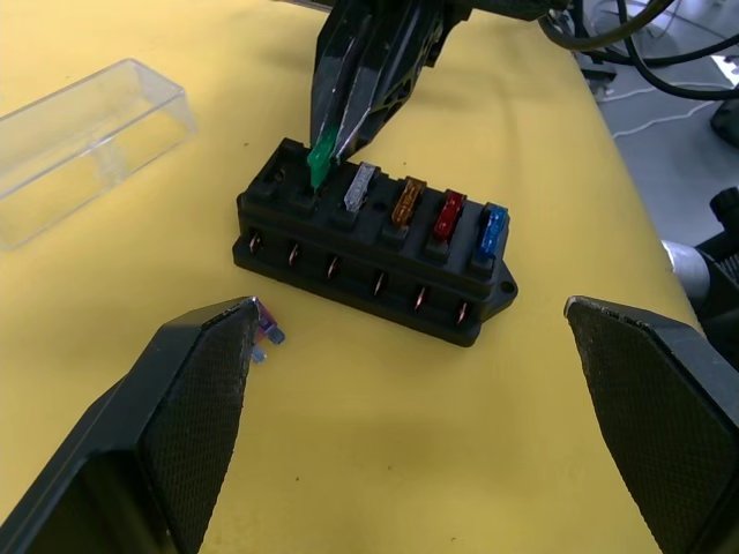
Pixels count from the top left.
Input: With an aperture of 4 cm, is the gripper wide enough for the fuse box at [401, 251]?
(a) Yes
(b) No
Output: b
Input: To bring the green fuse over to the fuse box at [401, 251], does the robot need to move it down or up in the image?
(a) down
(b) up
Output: a
